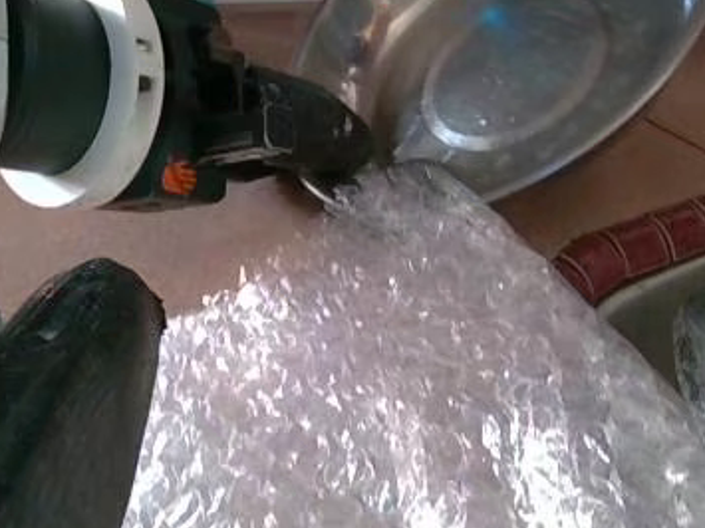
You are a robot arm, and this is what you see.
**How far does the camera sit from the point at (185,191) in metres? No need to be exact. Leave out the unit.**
0.23

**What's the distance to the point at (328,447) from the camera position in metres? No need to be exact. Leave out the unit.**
0.17

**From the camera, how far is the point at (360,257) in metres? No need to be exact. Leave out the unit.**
0.22

